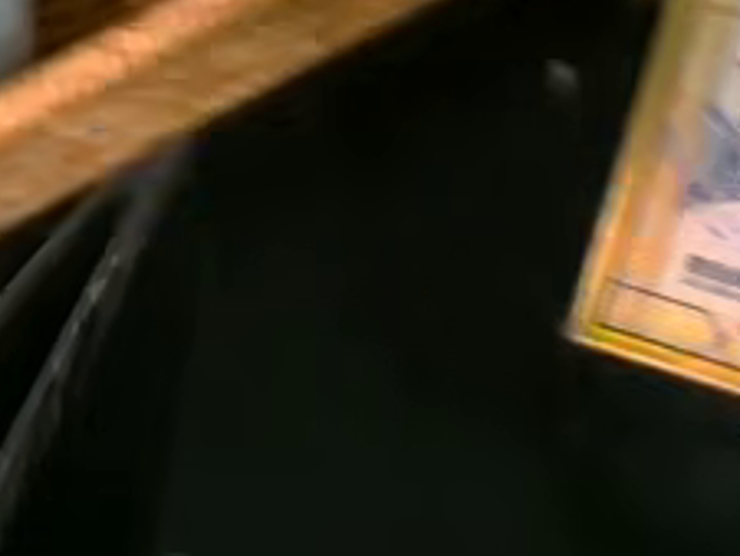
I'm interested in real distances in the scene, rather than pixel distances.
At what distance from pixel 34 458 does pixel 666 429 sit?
0.18 meters

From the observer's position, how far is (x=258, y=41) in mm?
208

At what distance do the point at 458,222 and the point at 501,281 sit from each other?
16 mm

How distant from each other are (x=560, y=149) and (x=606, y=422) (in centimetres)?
6.1

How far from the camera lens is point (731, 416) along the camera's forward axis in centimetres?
23.0

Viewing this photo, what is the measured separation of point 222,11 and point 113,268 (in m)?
0.09

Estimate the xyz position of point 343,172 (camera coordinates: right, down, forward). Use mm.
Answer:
(-5, -24, 238)

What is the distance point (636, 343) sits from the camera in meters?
0.21

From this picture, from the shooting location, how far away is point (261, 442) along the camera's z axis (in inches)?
9.46

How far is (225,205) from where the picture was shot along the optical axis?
0.24 metres

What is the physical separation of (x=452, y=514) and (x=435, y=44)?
0.10 metres

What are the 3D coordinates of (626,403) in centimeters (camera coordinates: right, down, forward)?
(5.7, 2.7, 23.2)

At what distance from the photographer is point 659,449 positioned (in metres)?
0.23

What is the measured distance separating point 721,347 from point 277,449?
0.322 ft

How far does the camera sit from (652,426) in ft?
0.76

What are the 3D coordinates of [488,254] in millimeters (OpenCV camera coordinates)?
(27, -5, 235)

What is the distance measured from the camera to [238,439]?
24.1 centimetres

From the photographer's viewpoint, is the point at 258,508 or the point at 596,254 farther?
the point at 258,508

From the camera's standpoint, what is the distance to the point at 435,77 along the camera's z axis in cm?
23.6
